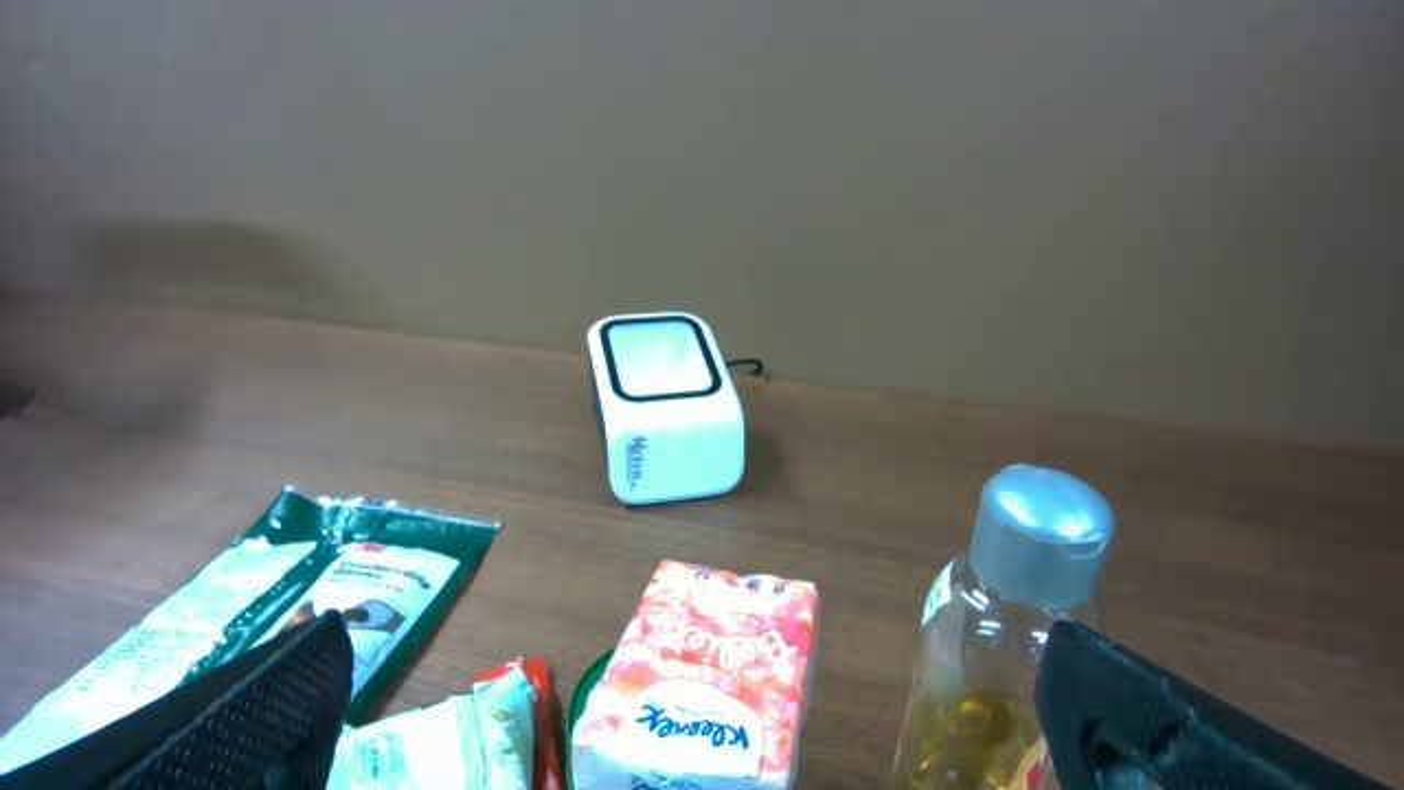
If I exchange the positions of the bottle located at (1016, 584) and the white-rimmed scanner, which way does the white-rimmed scanner travel in this photo, right or left? right
If a zoomed-in crop is centered on the bottle located at (1016, 584) and I want it on the white-rimmed scanner instead, which way do I slide the crop, left or right? left
